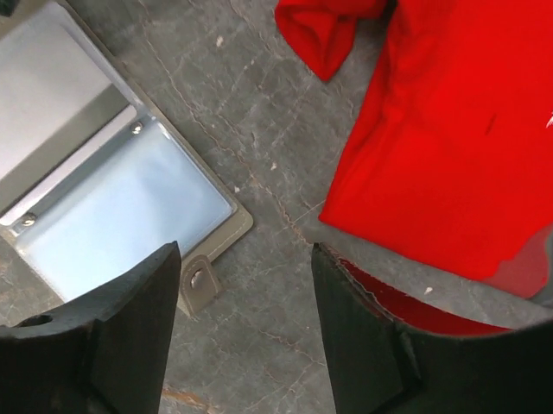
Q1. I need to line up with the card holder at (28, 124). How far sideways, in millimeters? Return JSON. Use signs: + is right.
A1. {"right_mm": -101}

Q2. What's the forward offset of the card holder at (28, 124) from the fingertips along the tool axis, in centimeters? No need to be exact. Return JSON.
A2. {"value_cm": 6}

